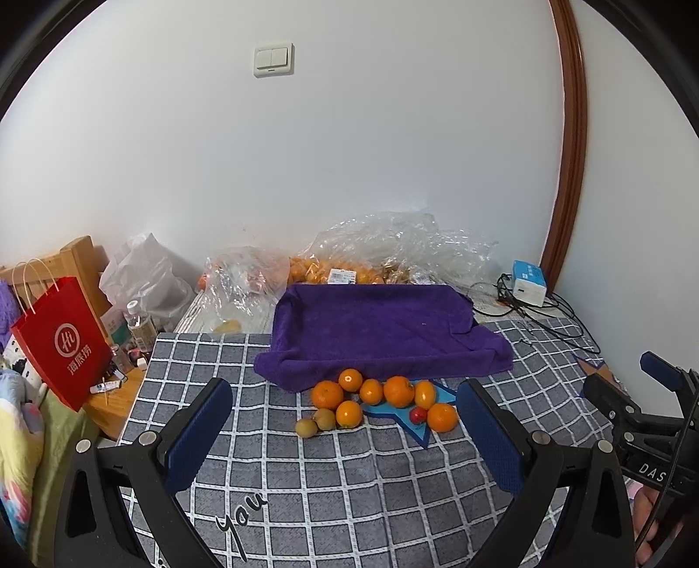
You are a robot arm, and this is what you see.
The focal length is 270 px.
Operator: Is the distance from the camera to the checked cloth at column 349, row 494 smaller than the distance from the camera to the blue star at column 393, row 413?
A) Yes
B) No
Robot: A
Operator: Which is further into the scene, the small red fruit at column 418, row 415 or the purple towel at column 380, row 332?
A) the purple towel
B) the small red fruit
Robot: A
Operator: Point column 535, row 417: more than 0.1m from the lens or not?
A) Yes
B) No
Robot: A
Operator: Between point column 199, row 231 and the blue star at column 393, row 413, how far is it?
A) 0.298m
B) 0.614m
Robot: B
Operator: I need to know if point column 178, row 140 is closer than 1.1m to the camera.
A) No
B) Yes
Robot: B
